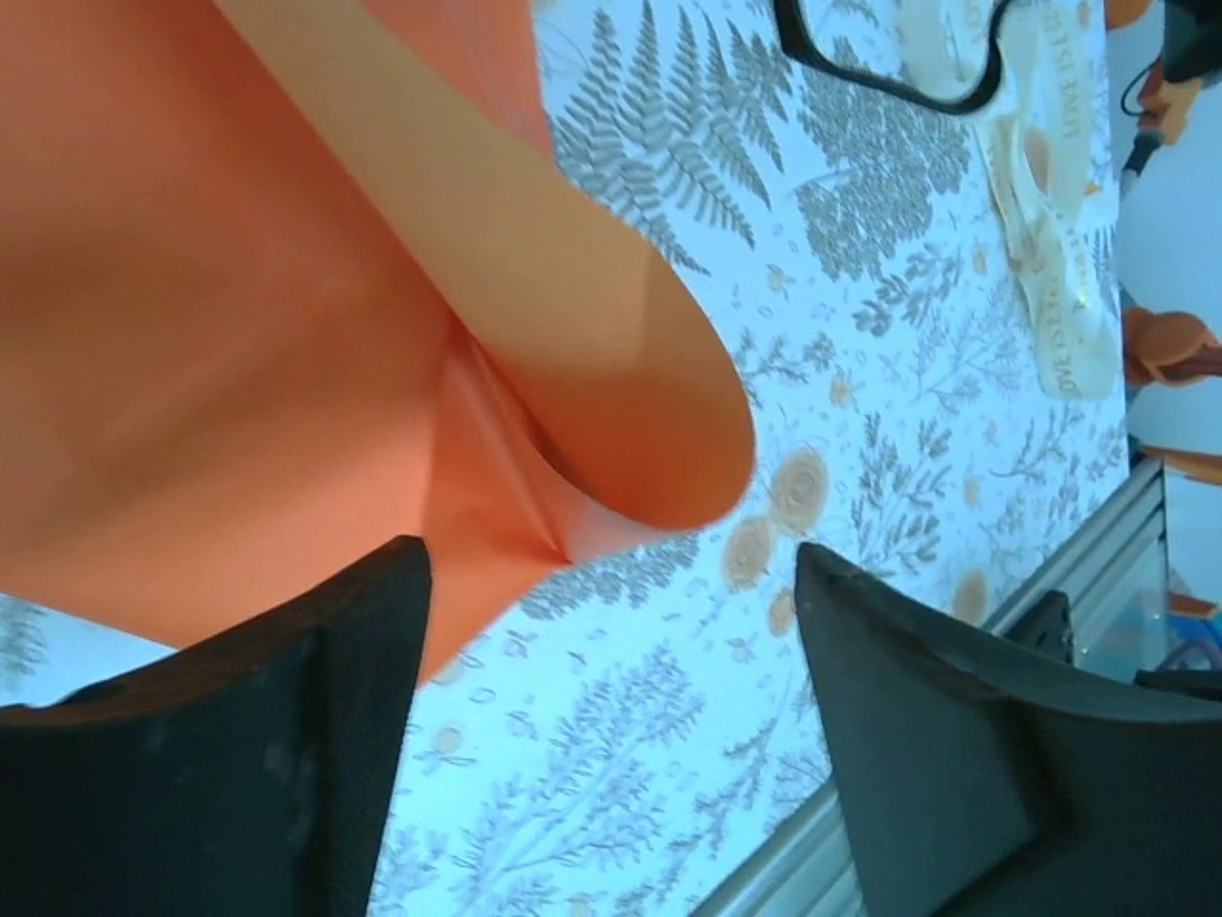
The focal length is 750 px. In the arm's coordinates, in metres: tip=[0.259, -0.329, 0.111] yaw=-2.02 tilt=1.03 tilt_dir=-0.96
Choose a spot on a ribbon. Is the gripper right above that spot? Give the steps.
Ribbon: pixel (1033, 132)
Going straight down, the gripper lands at: (414, 516)
Gap right in the picture ≈ 0.389 m
Gap up in the picture ≈ 0.210 m
Picture right, in the arm's axes = (cos(yaw), sin(yaw)) = (cos(-2.02), sin(-2.02)) = (-0.434, -0.901)
Picture up, in the arm's axes = (-sin(yaw), cos(yaw)) = (0.901, -0.434)
Move = gap right × picture right + gap up × picture up = 0.389 × (-0.434, -0.901) + 0.210 × (0.901, -0.434) = (0.020, -0.442) m
Target = tip + move = (0.259, -0.329) + (0.020, -0.442) = (0.279, -0.771) m
Distance to move = √(0.020² + (-0.442)²) = 0.442 m
Lined up (within 0.02 m)? 0.442 ≥ 0.02, so no
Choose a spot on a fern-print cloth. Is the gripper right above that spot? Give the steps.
Fern-print cloth: pixel (617, 744)
Going straight down, the gripper lands at: (414, 516)
Gap right in the picture ≈ 0.085 m
Gap up in the picture ≈ -0.092 m
Picture right, in the arm's axes = (cos(yaw), sin(yaw)) = (cos(-2.02), sin(-2.02)) = (-0.434, -0.901)
Picture up, in the arm's axes = (-sin(yaw), cos(yaw)) = (0.901, -0.434)
Move = gap right × picture right + gap up × picture up = 0.085 × (-0.434, -0.901) + (-0.092) × (0.901, -0.434) = (-0.120, -0.037) m
Target = tip + move = (0.259, -0.329) + (-0.120, -0.037) = (0.139, -0.366) m
Distance to move = √((-0.120)² + (-0.037)²) = 0.126 m
Lined up (within 0.02 m)? 0.126 ≥ 0.02, so no
